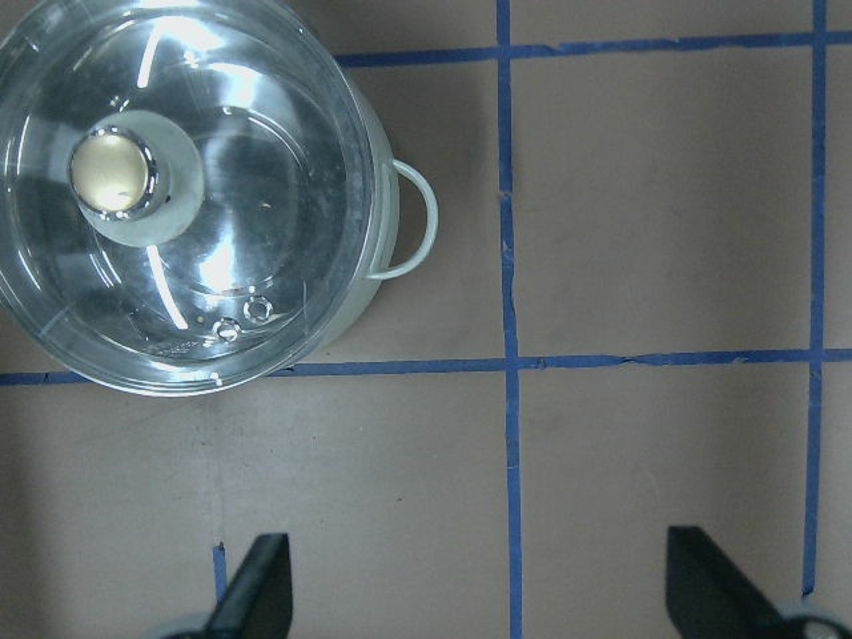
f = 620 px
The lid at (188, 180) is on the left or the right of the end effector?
left
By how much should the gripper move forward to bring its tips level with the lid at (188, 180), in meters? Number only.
0.169
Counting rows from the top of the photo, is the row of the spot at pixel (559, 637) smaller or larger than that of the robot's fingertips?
larger
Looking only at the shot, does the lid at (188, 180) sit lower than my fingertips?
no
